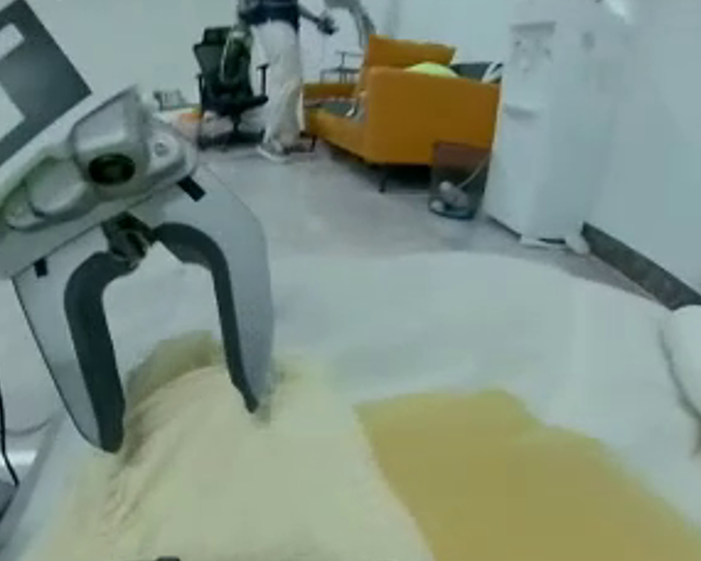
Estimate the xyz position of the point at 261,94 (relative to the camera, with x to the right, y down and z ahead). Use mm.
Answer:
(-710, -1655, 3201)

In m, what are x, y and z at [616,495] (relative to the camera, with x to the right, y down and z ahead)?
(0.199, 0.137, 0.215)

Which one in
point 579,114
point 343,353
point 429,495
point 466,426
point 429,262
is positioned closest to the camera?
point 429,495

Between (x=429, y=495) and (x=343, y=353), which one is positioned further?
(x=343, y=353)

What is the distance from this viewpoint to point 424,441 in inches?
9.73

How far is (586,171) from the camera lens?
126.7cm

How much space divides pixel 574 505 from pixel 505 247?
3.870ft

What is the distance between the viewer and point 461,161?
5.162 ft

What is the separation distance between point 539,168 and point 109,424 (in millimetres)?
1419

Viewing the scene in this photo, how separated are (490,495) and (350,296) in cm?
22.1

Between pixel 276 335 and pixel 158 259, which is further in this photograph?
pixel 158 259

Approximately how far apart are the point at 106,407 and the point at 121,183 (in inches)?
3.93

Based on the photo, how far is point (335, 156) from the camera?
2514 millimetres

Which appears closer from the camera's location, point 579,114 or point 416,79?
point 579,114

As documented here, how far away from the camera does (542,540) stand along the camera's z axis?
0.19m

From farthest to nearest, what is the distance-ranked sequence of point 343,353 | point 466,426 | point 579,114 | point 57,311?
point 579,114 → point 343,353 → point 466,426 → point 57,311

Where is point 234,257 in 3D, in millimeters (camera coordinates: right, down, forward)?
(-49, -11, 159)

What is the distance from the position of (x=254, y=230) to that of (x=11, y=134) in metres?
0.10

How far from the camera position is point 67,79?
4.31 inches

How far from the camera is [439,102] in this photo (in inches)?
62.54

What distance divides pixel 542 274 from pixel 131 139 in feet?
1.55

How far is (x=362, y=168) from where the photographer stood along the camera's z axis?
218.3 cm

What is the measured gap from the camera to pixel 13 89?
3.96 inches
